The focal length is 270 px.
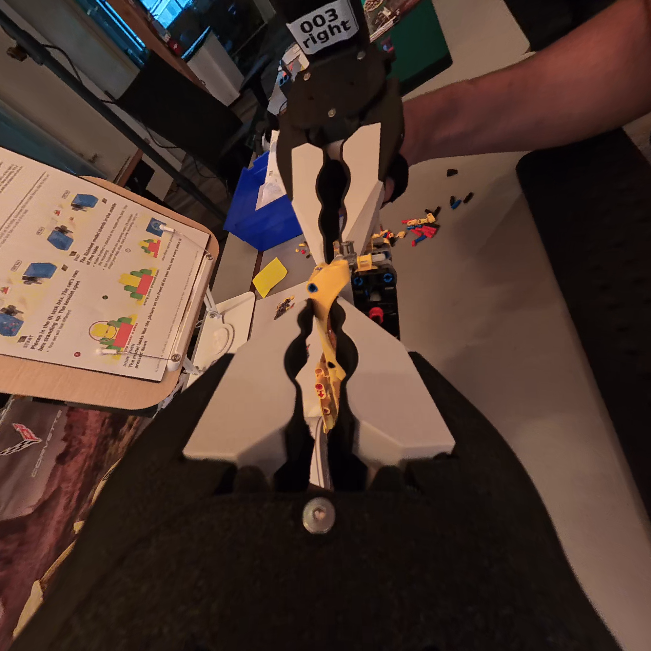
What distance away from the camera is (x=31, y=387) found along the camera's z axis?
324 millimetres

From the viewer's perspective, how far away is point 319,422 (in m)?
0.35

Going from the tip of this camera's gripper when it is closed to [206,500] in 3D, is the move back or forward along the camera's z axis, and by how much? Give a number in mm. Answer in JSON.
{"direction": "back", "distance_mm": 101}

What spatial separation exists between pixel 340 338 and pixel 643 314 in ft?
0.96

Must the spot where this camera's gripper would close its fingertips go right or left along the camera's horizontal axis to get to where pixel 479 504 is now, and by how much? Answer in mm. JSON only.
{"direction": "right", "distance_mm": 31}

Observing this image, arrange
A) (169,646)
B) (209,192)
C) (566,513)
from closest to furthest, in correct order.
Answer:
(169,646) → (566,513) → (209,192)

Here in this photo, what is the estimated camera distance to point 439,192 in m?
0.44

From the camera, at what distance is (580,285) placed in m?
0.27

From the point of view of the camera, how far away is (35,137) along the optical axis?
316.7cm

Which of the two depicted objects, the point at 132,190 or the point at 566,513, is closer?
the point at 566,513

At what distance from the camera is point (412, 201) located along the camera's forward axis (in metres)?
0.46

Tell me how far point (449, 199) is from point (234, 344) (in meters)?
0.47

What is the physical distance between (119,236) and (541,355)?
589 millimetres

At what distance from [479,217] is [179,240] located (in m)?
0.48

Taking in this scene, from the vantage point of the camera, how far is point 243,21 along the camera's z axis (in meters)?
4.85

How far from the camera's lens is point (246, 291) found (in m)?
0.63

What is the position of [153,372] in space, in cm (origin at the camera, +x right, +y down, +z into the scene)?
(-24.9, 6.8, 39.4)

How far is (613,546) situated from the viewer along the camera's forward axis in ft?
0.67

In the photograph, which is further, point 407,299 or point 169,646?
point 407,299

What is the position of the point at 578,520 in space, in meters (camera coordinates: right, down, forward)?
(0.202, 0.156, 0.218)

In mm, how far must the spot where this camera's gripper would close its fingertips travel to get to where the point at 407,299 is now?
264

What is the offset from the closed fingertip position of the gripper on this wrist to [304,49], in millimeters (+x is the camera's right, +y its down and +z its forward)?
(-14, -174, 34)

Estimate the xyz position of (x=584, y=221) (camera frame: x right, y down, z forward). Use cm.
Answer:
(27.4, -11.0, 28.9)

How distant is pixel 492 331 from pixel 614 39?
0.929 feet

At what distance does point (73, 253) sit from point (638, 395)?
0.65 metres

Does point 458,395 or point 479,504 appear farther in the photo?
point 458,395

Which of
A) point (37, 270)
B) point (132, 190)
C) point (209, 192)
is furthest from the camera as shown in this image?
point (209, 192)
